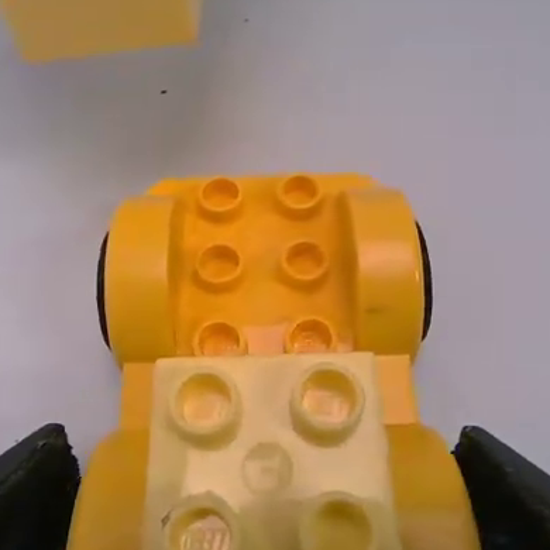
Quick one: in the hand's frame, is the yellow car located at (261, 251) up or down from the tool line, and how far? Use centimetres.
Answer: up: 2.8 cm
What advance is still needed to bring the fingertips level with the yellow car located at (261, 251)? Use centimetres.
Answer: 2.4 cm
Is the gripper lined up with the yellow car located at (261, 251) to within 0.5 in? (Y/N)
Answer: N
